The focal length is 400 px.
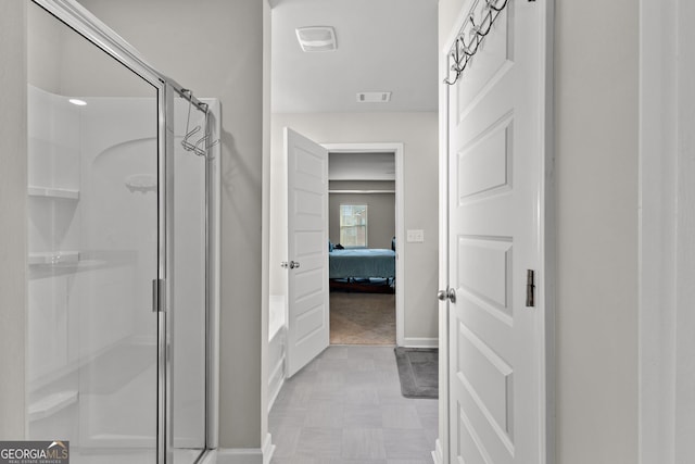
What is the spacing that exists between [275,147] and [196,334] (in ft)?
8.46

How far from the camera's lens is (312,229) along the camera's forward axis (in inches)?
147

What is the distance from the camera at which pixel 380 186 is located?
10.4 metres

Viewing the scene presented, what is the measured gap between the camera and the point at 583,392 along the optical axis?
29.2 inches

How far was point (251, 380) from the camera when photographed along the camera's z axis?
6.84 feet

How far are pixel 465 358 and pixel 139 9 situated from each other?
91.2 inches

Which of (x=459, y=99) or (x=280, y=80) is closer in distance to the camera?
(x=459, y=99)

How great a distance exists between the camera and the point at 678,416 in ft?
1.17

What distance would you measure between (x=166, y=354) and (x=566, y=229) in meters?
1.51

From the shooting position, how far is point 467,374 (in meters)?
1.55

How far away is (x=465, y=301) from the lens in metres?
1.59

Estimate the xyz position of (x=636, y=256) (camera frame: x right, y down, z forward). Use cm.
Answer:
(43, 4, 60)

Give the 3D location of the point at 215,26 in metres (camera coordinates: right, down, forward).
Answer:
(-0.68, -1.06, 2.09)

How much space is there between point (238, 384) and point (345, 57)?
2279 mm

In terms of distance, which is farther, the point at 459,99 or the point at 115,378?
the point at 459,99

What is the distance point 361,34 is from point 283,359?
247 cm

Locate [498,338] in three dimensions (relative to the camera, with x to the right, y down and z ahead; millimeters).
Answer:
(448, 315, 1191)

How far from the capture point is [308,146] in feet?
12.1

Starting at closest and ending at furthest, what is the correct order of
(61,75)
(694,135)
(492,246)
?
(694,135)
(61,75)
(492,246)

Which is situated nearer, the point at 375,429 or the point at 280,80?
the point at 375,429

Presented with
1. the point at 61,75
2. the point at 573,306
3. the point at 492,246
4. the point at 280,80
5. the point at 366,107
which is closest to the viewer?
the point at 573,306

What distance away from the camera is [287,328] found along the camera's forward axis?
3234mm

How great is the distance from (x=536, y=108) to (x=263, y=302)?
165 cm
